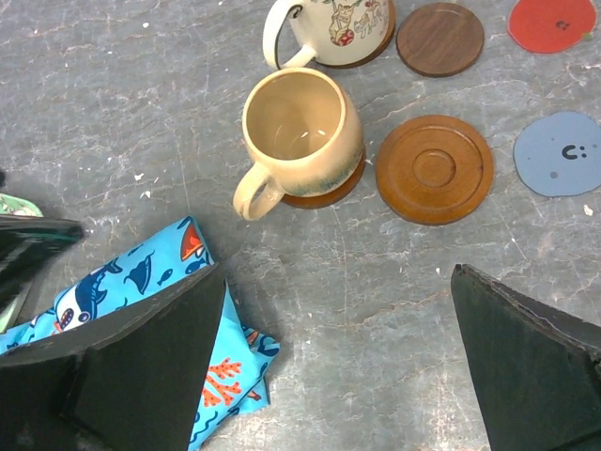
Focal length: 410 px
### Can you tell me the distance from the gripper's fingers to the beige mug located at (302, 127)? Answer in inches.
10.6 in

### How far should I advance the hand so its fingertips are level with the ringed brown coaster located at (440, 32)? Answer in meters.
0.344 m

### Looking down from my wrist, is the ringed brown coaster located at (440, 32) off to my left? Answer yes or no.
no

